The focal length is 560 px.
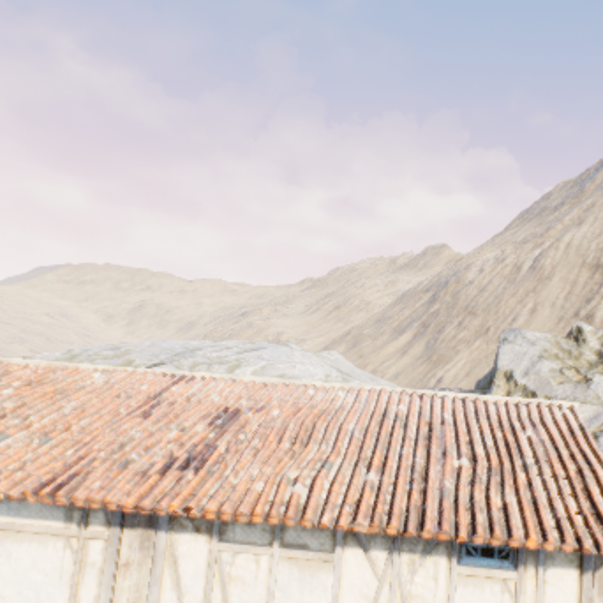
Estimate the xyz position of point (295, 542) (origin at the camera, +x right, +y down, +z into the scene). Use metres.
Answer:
(-0.02, 2.99, 7.09)

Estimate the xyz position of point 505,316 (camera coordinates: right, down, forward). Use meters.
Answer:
(18.02, 1.39, 47.15)

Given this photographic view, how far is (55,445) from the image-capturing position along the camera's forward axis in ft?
26.8

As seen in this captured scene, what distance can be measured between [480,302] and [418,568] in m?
49.5

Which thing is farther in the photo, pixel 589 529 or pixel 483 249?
pixel 483 249

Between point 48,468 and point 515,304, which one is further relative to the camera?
point 515,304

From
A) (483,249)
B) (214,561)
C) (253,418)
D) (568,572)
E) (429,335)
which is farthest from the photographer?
(483,249)

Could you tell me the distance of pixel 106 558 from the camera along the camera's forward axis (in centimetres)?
761

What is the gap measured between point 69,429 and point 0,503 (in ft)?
3.82

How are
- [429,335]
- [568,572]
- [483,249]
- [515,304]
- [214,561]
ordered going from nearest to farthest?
1. [568,572]
2. [214,561]
3. [515,304]
4. [429,335]
5. [483,249]

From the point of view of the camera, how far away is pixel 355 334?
2842 inches

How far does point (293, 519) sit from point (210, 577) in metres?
1.74

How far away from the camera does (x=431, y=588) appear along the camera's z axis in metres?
6.61

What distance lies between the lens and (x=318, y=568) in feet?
22.9

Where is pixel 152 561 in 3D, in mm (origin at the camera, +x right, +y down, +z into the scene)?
(-1762, 3240, 7433)

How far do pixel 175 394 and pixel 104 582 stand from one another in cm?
319

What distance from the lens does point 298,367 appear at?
2346 cm

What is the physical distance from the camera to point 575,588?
621cm

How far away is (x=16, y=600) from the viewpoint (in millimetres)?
7832

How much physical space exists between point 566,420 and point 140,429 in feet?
21.5

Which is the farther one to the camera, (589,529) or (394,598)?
(394,598)

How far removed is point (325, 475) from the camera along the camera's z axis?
7106 mm

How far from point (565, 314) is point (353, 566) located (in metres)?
40.9
